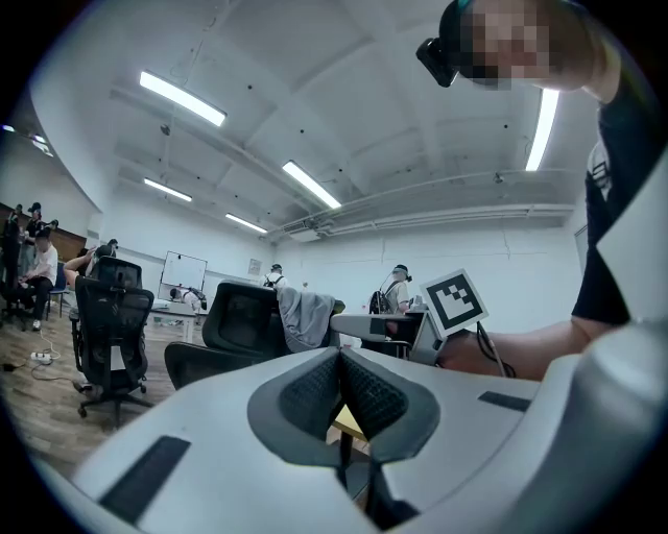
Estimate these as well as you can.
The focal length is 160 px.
[INFO] farther object (the garment located at <304, 319> | the chair located at <241, 323>): chair
[INFO] distance between the surface at <214, 280> and the chair located at <241, 323> (cm): 506
[INFO] the surface at <432, 210> depth value (cm): 279
